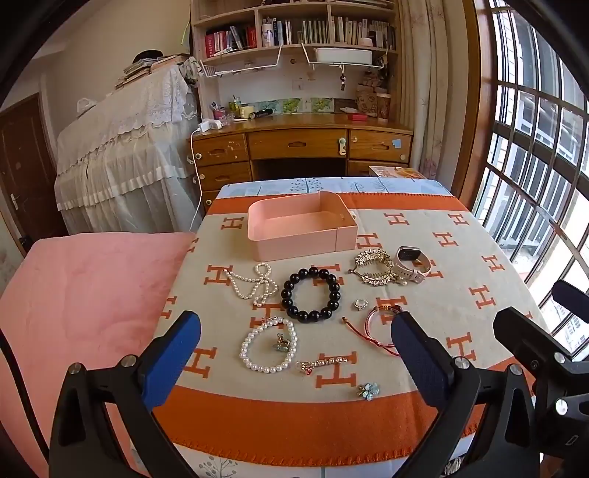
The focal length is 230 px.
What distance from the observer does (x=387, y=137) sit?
37.26 inches

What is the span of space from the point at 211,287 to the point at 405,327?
1.002 ft

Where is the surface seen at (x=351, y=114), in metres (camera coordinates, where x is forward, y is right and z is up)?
(1.063, 0.319, 0.746)

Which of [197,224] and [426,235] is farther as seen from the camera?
[197,224]

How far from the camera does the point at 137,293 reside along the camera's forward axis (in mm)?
496

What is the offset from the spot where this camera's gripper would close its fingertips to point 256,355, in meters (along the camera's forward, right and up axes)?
(0.121, -0.045, -0.094)

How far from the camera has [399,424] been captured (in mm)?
167

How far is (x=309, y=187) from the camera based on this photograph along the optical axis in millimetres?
574

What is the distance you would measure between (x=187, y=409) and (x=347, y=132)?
3.730 feet

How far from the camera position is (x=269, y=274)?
353mm

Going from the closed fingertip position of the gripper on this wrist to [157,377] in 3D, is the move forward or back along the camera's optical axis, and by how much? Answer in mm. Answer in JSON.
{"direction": "back", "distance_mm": 68}

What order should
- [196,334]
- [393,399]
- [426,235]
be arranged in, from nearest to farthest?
[196,334]
[393,399]
[426,235]

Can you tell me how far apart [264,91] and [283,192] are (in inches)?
46.92

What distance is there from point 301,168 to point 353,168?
1.135ft

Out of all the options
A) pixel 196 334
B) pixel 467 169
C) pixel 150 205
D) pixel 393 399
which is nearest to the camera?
pixel 196 334

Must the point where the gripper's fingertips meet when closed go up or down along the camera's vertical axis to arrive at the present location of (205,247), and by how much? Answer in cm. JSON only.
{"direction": "up", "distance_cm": 3.9}

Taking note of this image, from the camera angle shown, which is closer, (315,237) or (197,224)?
(315,237)

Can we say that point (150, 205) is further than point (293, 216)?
Yes

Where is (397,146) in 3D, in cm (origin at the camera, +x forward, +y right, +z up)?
(96.9, 52.1, 51.6)

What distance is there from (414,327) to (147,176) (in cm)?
138.4

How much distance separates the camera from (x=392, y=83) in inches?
39.53

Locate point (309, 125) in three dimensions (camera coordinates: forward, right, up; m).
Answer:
(0.961, 0.079, 0.588)

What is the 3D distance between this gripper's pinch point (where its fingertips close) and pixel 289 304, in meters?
0.17

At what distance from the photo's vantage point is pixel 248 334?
268 millimetres

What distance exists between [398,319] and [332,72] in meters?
1.61

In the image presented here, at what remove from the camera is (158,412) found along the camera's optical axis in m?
0.18

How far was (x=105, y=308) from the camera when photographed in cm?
45.4
